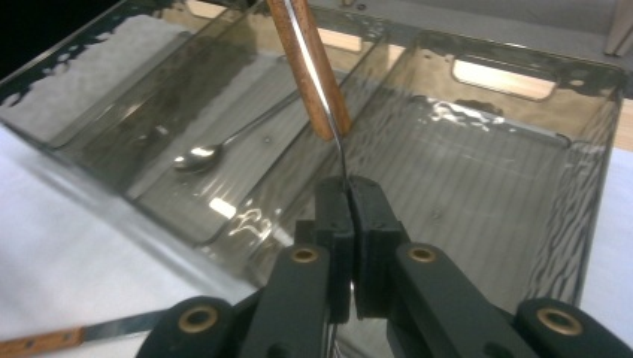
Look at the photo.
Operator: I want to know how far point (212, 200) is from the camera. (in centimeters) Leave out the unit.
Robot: 30.4
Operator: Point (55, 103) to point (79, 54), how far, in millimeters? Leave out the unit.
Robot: 64
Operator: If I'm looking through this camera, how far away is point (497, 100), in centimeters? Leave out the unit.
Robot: 30.2
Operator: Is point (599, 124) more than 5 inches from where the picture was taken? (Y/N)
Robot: Y
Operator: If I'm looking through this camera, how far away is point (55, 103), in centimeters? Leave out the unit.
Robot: 37.5
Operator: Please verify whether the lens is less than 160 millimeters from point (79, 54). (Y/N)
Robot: N
